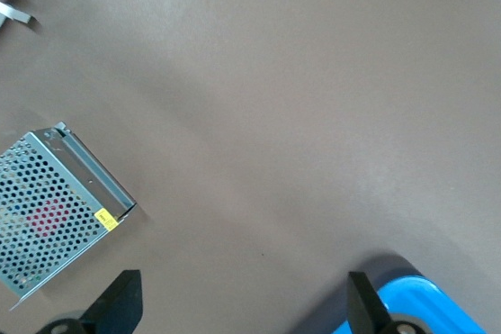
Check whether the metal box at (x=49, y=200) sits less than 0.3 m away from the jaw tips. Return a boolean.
True
